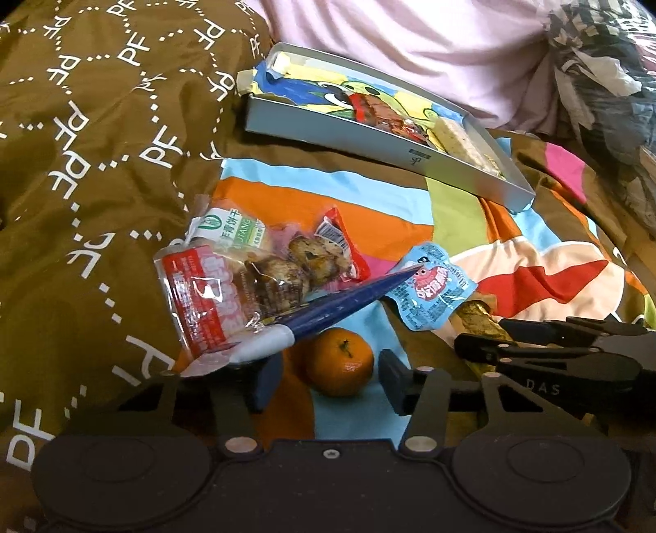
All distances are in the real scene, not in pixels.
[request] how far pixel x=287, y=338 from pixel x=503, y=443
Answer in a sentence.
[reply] Measured point to point, pixel x=287, y=338 and pixel x=503, y=443 are 3.4 inches apart.
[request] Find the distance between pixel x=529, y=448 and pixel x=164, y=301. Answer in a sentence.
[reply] Pixel x=529, y=448 and pixel x=164, y=301 are 5.6 inches apart.
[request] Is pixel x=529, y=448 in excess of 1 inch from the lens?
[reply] yes
